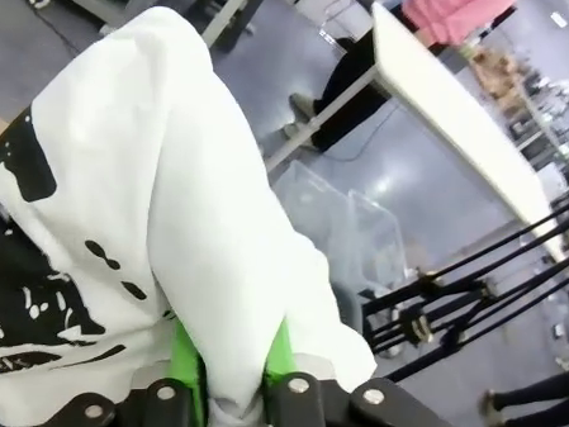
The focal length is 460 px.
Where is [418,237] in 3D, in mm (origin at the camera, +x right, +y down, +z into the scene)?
(855, 151, 2851)

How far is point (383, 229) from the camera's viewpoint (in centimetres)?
234.4

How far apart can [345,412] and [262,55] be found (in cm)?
286.3

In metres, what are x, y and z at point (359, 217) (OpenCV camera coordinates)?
(0.367, 0.018, 2.247)

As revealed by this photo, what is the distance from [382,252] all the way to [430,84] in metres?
0.998

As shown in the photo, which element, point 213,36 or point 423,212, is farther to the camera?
point 423,212

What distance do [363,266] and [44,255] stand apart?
2.028m

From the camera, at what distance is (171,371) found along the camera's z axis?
109 millimetres

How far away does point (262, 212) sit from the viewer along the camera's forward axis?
121 millimetres

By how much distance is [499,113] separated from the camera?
6297 mm

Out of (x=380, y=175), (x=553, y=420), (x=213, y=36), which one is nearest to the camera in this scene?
(x=213, y=36)

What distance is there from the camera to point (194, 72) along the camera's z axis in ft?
0.378

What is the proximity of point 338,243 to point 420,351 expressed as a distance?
2.416 feet

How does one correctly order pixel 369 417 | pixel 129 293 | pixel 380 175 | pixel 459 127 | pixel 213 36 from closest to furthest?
1. pixel 369 417
2. pixel 129 293
3. pixel 459 127
4. pixel 213 36
5. pixel 380 175

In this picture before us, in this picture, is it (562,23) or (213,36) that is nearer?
(213,36)

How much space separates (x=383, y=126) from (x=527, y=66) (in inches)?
159.59

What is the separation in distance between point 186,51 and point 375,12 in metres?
1.632

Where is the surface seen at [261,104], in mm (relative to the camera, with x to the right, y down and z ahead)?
(-119, -586, 2435)

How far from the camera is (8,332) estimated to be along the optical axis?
0.408 ft

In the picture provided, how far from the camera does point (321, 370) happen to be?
0.369ft

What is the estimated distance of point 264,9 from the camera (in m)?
3.237

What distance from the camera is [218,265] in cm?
11.1

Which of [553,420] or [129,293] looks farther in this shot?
[553,420]
